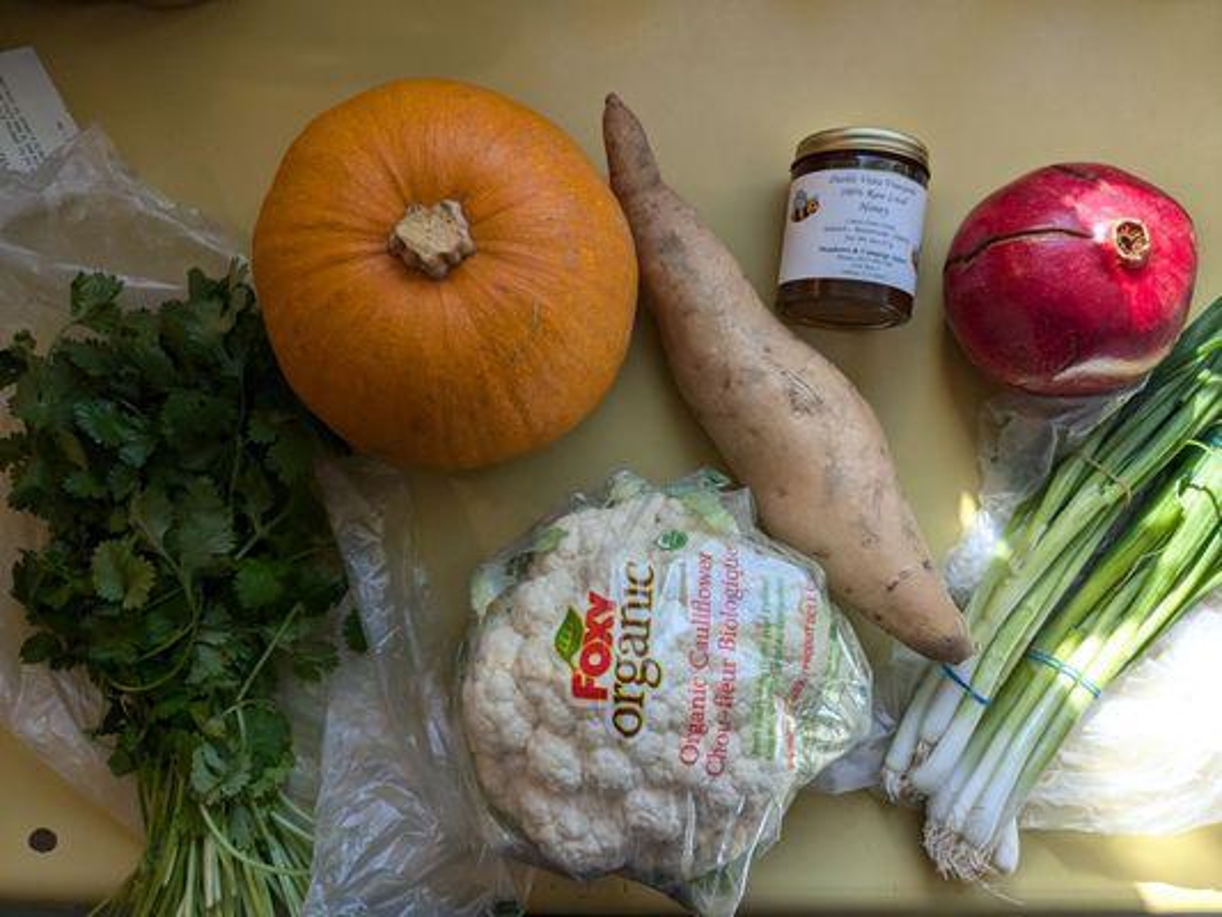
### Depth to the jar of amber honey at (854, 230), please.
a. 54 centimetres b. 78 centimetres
b

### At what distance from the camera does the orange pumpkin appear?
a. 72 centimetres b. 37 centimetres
a

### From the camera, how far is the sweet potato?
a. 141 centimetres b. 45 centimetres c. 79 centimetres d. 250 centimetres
c

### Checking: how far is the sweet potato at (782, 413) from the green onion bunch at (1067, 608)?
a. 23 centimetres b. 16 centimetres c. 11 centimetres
b

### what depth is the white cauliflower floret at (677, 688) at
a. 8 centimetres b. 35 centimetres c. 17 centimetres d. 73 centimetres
d

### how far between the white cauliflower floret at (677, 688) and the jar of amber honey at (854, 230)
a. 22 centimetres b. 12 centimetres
a

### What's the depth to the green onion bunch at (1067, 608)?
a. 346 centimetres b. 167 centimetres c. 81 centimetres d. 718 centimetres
c

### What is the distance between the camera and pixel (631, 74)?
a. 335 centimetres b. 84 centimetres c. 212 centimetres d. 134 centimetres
b

